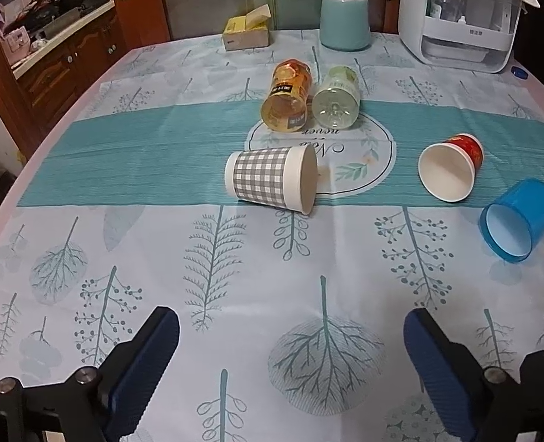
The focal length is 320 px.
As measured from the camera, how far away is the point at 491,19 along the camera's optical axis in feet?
1.61

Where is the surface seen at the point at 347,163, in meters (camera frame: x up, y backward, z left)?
(0.075, -0.403, -0.099)

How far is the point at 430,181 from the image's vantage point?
35.6 centimetres

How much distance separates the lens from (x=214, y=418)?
0.23 m

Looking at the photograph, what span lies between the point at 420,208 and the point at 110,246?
0.38 meters

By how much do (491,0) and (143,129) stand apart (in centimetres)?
78.6

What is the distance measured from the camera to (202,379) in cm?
25.2

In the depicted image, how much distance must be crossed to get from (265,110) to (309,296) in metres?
0.27

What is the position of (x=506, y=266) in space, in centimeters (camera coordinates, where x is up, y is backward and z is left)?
(-5.4, -29.0, -27.0)

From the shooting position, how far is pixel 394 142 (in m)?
0.42

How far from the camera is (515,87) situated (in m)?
0.56

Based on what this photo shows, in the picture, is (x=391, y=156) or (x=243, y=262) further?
(x=391, y=156)

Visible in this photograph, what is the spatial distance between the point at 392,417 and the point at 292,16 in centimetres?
93.3

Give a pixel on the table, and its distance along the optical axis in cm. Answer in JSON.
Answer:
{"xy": [44, 223], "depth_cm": 38.6}

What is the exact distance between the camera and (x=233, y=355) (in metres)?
0.27

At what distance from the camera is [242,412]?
0.23 meters

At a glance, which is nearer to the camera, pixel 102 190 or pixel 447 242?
pixel 447 242

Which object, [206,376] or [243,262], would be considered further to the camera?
[243,262]
